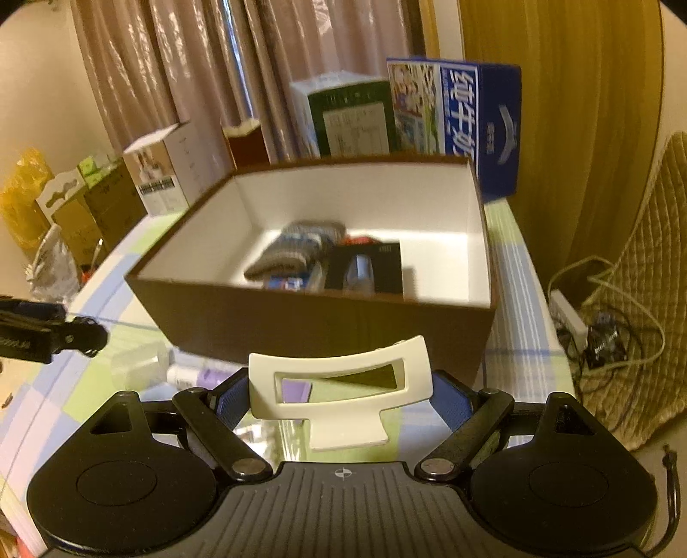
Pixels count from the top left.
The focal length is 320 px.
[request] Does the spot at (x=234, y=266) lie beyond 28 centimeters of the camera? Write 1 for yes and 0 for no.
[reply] 1
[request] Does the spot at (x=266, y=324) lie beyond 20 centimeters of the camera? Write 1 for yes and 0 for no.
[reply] 1
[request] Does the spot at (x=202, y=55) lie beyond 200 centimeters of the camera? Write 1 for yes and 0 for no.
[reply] 0
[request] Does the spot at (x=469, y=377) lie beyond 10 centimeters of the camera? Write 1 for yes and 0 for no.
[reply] 1
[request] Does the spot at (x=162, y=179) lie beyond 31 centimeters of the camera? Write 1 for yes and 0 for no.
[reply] 1
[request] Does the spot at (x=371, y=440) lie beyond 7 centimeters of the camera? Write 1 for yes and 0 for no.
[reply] 1
